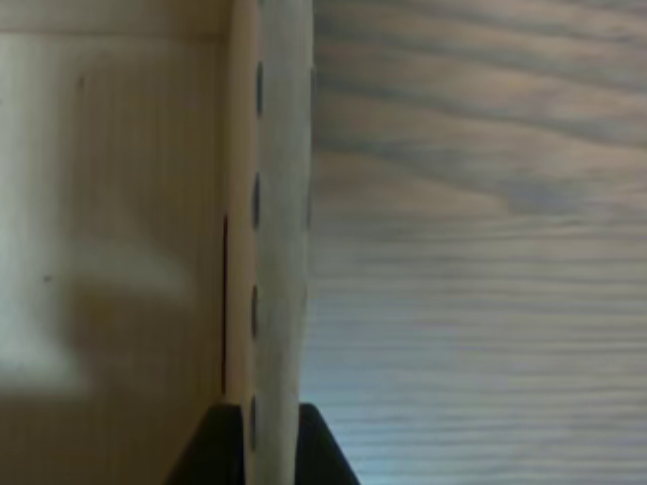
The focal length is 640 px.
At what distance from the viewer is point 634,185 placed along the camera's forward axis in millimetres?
181

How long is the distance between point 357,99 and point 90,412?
10.1 centimetres

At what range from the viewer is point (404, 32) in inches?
6.52

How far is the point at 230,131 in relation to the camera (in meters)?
0.142

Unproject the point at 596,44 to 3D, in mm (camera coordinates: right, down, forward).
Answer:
(73, -53, 177)

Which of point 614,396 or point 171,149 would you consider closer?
point 171,149

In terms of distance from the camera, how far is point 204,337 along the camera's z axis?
154 millimetres

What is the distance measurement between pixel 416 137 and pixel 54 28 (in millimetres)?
93

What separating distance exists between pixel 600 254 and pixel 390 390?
0.221 ft

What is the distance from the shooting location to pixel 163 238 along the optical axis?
0.497 ft

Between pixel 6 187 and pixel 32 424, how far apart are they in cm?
5.7

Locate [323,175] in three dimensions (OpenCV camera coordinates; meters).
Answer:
(0.000, -0.017, 0.163)

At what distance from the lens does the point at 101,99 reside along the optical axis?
5.79 inches

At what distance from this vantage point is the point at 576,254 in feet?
0.585

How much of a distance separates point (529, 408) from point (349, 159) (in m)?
0.082

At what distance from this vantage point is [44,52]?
14.4cm

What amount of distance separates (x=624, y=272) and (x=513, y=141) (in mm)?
47

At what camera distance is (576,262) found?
17.9 centimetres

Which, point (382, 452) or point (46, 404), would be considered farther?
point (382, 452)

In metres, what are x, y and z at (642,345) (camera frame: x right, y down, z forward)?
(0.085, 0.028, 0.184)
